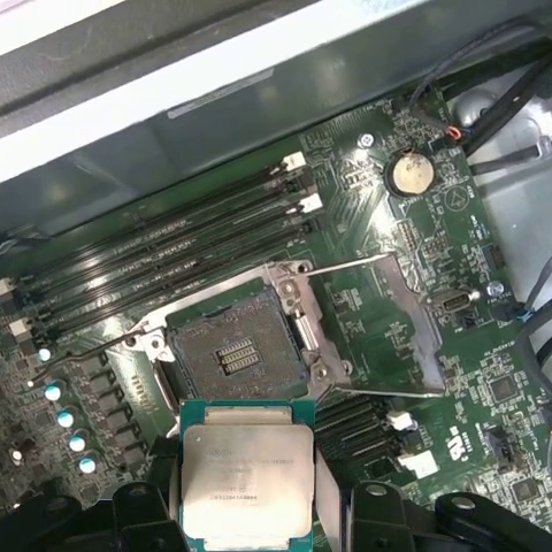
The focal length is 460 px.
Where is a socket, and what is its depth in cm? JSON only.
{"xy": [234, 355], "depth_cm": 23.4}
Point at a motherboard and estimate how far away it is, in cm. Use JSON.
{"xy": [498, 390], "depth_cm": 24.1}
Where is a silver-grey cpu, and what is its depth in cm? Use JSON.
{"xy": [243, 472], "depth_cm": 14.4}
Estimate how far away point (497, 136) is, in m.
0.245
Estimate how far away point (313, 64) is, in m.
0.129
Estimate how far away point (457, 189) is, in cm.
23.1
